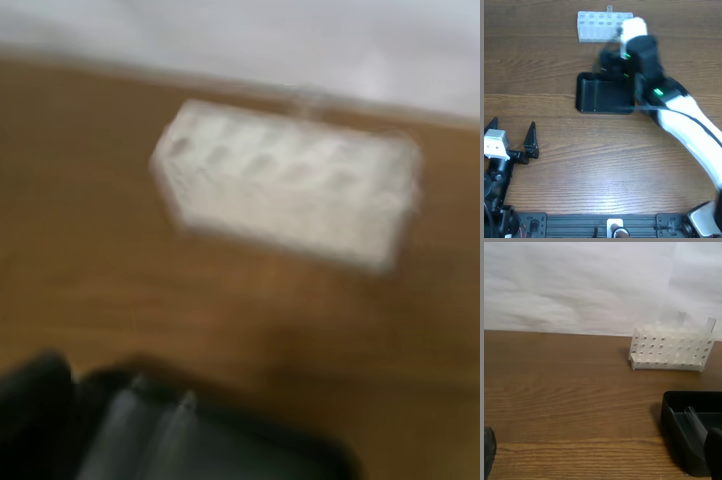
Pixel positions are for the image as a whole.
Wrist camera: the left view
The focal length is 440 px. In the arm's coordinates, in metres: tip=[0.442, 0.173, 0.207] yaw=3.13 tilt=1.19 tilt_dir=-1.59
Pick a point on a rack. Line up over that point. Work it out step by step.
Rack: pixel (287, 198)
Going straight down, the gripper lands at: (301, 478)
Offset right in the image: about -0.012 m
Offset up in the image: about 0.172 m
Image right, in the arm's axes = (cos(yaw), sin(yaw)) = (cos(3.13), sin(3.13)) = (-1.000, 0.012)
Image up, in the arm's axes = (-sin(yaw), cos(yaw)) = (-0.012, -1.000)
Move = offset right * image right + offset up * image up = -0.012 * (-1.000, 0.012) + 0.172 * (-0.012, -1.000) = (0.010, -0.172) m
Goal = tip + move = (0.442, 0.173) + (0.010, -0.172) = (0.452, 0.001) m
Distance to move = sqrt(0.010^2 + (-0.172)^2) = 0.172 m
Already lined up (within 0.02 m)? 0.172 >= 0.02, so no
